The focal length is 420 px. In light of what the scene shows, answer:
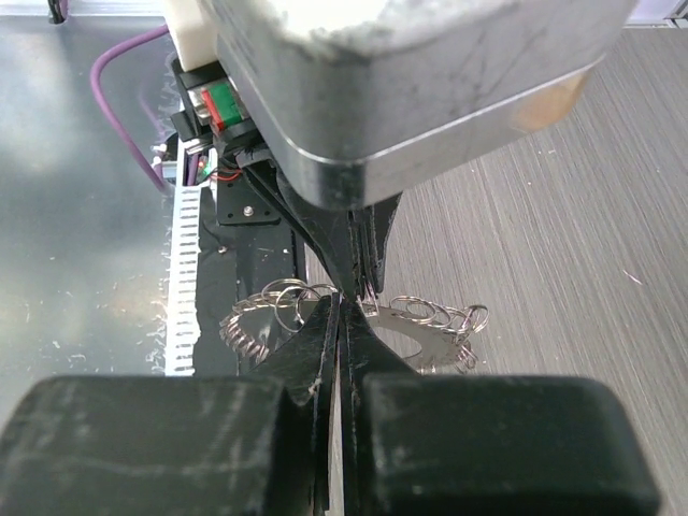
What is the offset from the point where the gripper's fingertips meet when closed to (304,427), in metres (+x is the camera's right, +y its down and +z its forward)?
(-0.002, 0.002, -0.100)

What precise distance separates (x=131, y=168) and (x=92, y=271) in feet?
0.43

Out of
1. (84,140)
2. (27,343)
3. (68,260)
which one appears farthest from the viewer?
(84,140)

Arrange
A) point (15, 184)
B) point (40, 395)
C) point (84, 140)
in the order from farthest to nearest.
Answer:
1. point (84, 140)
2. point (15, 184)
3. point (40, 395)

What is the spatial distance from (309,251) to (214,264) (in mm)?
101

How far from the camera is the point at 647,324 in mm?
455

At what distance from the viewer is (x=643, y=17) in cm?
70.8

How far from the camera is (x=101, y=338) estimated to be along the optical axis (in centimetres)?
39.9

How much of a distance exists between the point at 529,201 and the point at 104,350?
0.49m

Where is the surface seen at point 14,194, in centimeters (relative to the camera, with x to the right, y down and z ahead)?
(-36.0, -6.9, 45.3)

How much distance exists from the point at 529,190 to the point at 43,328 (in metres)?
0.55

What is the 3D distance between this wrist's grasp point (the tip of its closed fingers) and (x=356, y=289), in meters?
0.03

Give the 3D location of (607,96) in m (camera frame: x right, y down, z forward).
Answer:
(0.386, -0.237, 0.613)

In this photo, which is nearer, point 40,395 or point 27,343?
point 40,395

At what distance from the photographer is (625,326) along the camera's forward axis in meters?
0.45

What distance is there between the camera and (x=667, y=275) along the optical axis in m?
0.49

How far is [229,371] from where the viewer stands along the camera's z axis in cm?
39.7

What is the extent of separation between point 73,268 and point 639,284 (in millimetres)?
615

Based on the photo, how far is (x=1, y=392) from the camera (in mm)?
370

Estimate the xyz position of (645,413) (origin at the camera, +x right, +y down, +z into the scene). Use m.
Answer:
(0.298, 0.155, 0.413)

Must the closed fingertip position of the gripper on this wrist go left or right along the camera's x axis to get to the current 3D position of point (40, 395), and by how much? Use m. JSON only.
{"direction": "left", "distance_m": 0.022}

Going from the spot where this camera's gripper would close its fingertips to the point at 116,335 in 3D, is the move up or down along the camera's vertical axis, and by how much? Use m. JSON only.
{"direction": "down", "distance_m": 0.057}

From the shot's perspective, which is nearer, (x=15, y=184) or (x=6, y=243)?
(x=6, y=243)

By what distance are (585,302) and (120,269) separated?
49.7 centimetres

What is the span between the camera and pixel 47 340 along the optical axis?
39.2 centimetres

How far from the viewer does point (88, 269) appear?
1.398 ft
